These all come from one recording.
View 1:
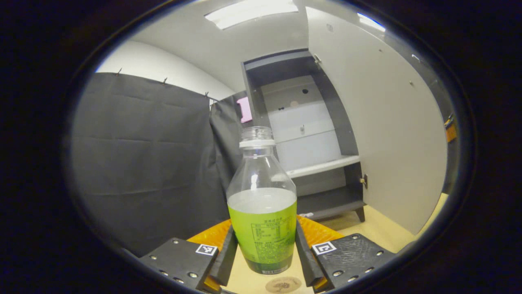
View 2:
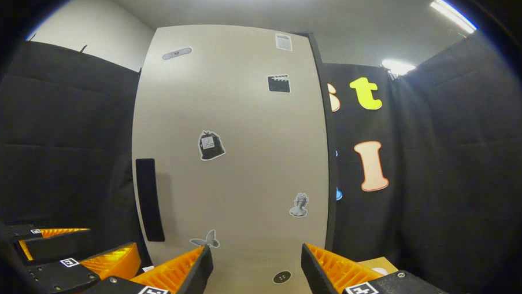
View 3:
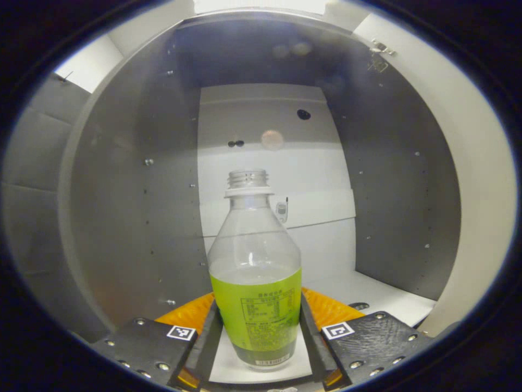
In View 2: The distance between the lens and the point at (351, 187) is 0.83m.
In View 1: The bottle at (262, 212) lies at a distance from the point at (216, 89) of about 2.39m.
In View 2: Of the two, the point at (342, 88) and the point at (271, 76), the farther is the point at (342, 88).
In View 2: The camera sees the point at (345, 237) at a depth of 0.75m.
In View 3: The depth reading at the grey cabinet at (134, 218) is 0.11m.
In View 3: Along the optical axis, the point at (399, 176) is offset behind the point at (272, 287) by 0.15m.
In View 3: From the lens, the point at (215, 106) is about 0.37m away.
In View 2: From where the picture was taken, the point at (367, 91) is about 1.01m away.
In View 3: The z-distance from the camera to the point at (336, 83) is 0.33m.
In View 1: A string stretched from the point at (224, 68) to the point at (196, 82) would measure 0.72m.
